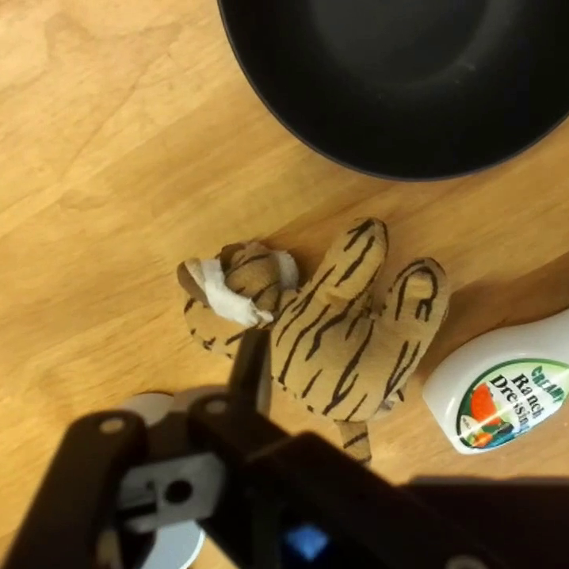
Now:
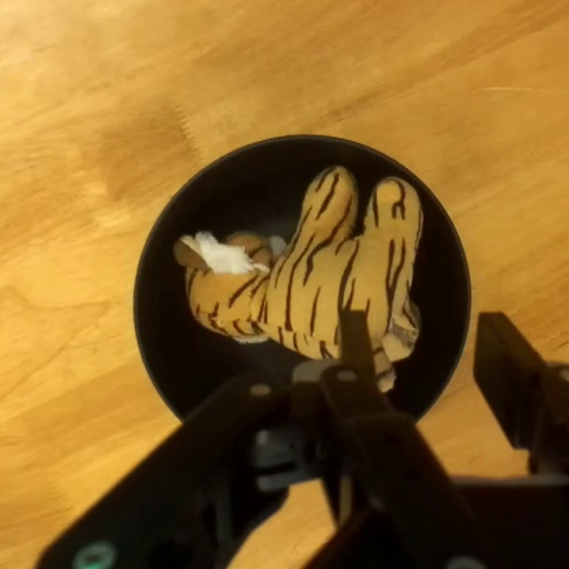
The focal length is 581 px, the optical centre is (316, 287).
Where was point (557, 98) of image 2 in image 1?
out of view
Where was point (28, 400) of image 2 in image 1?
[107, 153]
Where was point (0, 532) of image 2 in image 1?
[104, 302]
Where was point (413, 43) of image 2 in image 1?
out of view
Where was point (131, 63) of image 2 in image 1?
out of view
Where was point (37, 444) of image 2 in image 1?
[125, 203]
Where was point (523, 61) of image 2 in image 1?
out of view
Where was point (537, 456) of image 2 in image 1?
on the gripper
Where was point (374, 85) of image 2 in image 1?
out of view
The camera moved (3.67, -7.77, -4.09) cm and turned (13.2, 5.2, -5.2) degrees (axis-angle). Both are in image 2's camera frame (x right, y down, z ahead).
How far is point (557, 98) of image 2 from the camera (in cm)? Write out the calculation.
In image 1: out of view, so can't triangulate
Depth ≈ 36.3 cm
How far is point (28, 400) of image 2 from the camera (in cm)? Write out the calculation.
In image 1: (107, 153)
Lens distortion: small
Without the rotation = (107, 153) rotated by (-13.2, -5.2, 5.2) degrees = (60, 266)
Parallax in y = 266 - 400 = -134 px
Pixels from centre = 266 - 287 = -21 px
Depth = (focal length * move down - pixels from centre * move ahead) / parallax = (581 * (-7.77) - (-21) * (-4.09)) / (-134) = (-4514.37 - 85.89) / (-134) = -4600.26 / (-134) = 34.3 cm
